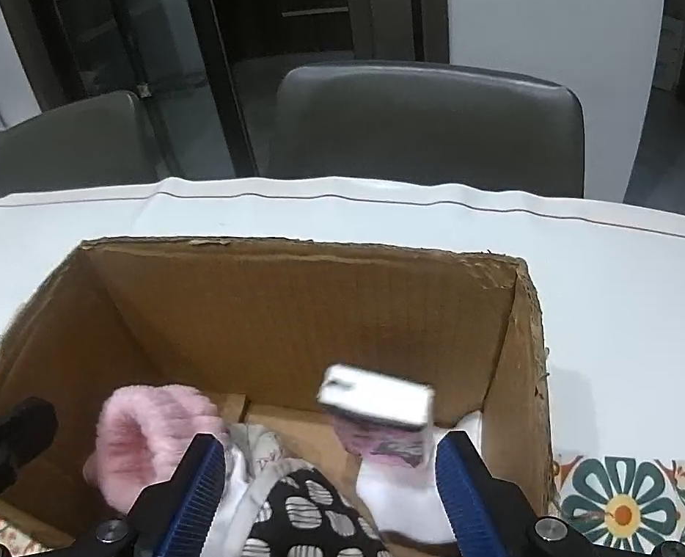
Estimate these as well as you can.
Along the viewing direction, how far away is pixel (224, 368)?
The picture puts pixel (224, 368) at a depth of 274 mm.
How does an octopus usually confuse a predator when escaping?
It squirts out a cloud of dark ink.
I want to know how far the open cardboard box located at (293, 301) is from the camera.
The estimated depth of the open cardboard box located at (293, 301) from the camera is 216 mm.
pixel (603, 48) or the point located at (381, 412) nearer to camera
Between pixel (603, 48) and the point located at (381, 412), the one that comes first in depth is the point located at (381, 412).
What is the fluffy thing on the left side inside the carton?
A pink fuzzy fabric band
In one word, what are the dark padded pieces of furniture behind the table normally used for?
Sitting
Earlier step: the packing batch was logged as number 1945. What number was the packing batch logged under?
Number 1945
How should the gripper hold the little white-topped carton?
Grip it gently by opposite sides so that it doesn't get crushed.
